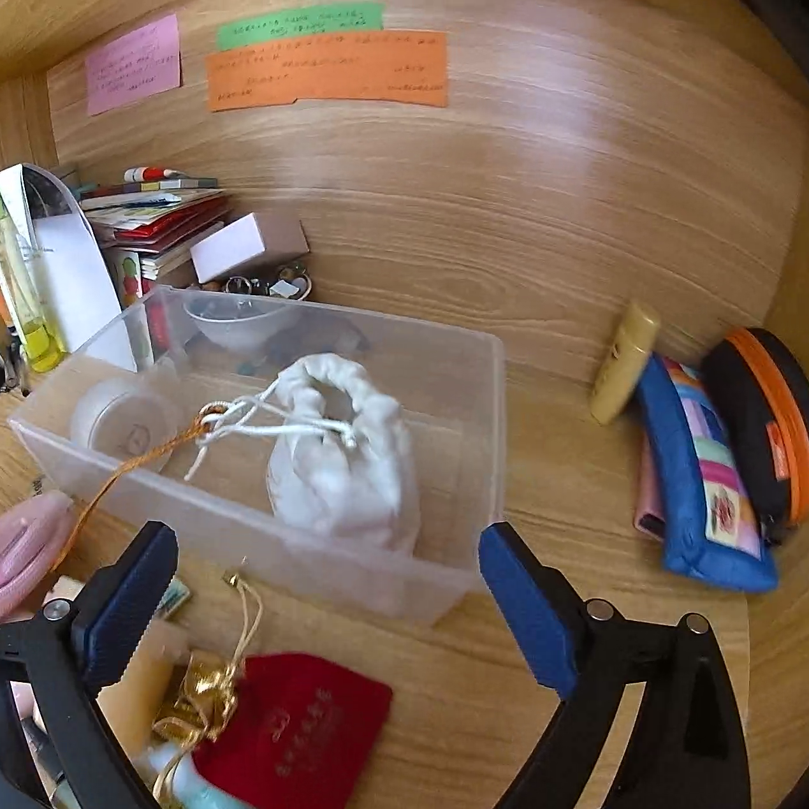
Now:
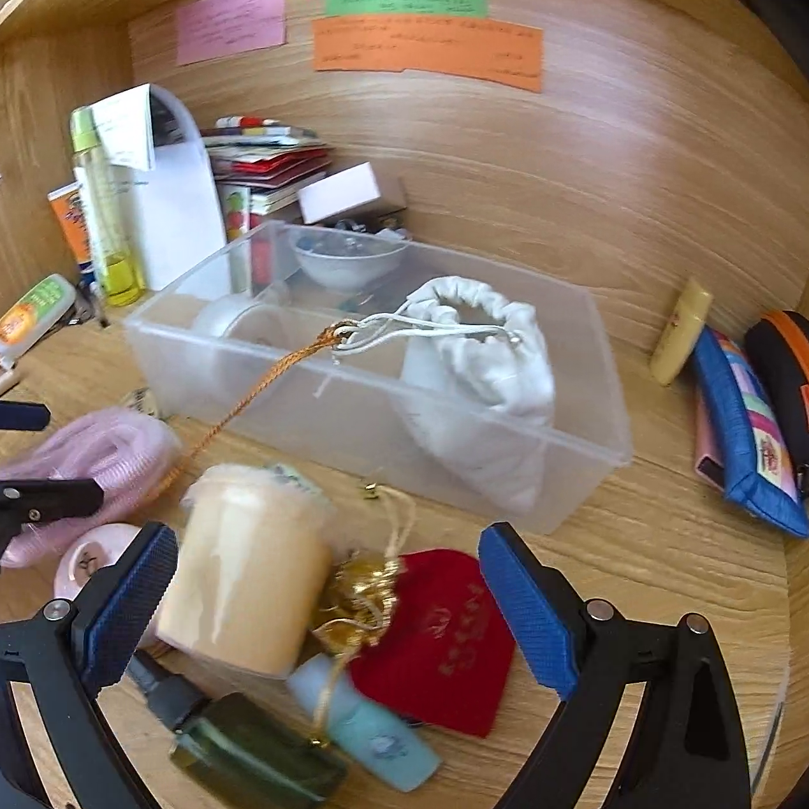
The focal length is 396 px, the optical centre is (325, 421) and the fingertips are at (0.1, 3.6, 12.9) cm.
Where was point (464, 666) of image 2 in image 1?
[304, 768]
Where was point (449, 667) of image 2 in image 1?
[286, 768]
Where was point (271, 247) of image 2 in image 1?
[165, 313]
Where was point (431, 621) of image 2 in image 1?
[272, 722]
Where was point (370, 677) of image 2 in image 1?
[211, 767]
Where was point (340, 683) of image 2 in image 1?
[184, 768]
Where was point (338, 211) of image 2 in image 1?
[230, 267]
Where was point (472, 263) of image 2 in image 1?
[365, 320]
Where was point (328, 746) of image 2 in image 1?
out of view
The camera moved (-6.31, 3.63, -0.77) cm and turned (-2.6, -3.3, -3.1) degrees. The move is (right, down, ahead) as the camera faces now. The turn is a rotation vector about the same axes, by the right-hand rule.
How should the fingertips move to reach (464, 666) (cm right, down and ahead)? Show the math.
Same point in image 1: (304, 768)
Lens distortion: too large to triangulate
Estimated depth ≈ 12.5 cm
Right of the camera ≈ 5.4 cm
Down from the camera ≈ 9.5 cm
From the fingertips = (right, down, depth) − fingertips = (5.4, 9.5, 12.5) − (0.1, 3.6, 12.9) = (5.3, 5.9, -0.4) cm
Between the fingers? no
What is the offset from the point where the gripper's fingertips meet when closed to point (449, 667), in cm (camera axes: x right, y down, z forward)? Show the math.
Same point in image 1: (286, 768)
Lens distortion: too large to triangulate
Estimated depth ≈ 12.5 cm
Right of the camera ≈ 4.7 cm
Down from the camera ≈ 9.4 cm
From the fingertips = (right, down, depth) − fingertips = (4.7, 9.4, 12.5) − (0.1, 3.6, 12.9) = (4.6, 5.8, -0.4) cm
Between the fingers? no
